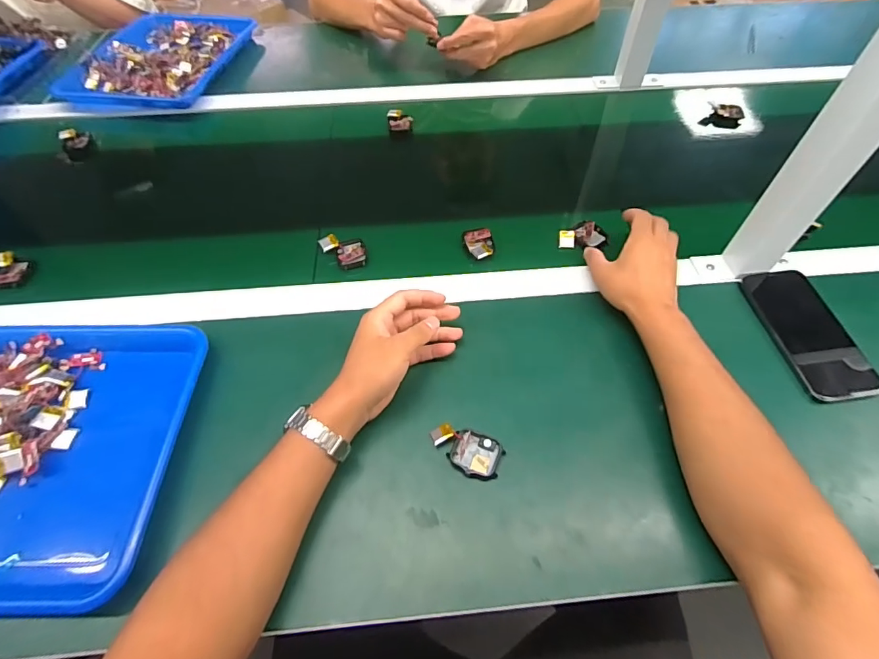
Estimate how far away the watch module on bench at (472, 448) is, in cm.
42.4
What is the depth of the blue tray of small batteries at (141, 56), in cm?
84.2
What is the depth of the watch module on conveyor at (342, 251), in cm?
56.9
